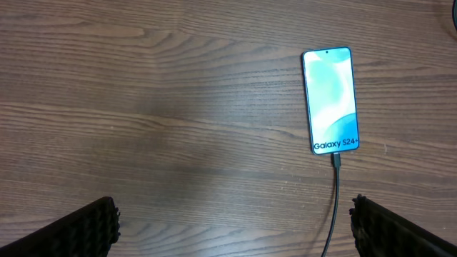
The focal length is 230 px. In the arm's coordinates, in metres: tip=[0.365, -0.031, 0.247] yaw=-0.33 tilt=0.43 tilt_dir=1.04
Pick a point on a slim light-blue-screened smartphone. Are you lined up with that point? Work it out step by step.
Slim light-blue-screened smartphone: at (327, 63)
Going straight down, the gripper lands at: (212, 144)
Gap right in the image ≈ 0.169 m
Gap up in the image ≈ 0.124 m
Image right, in the arm's axes = (cos(yaw), sin(yaw)) = (cos(-0.33), sin(-0.33)) = (0.946, -0.324)
Image up, in the arm's axes = (-sin(yaw), cos(yaw)) = (0.324, 0.946)
Move = gap right * image right + gap up * image up = 0.169 * (0.946, -0.324) + 0.124 * (0.324, 0.946) = (0.200, 0.063) m
Target = tip + move = (0.365, -0.031) + (0.200, 0.063) = (0.565, 0.032) m
Distance to move = sqrt(0.200^2 + 0.063^2) = 0.210 m
Lined up (within 0.02 m)? 0.210 >= 0.02, so no
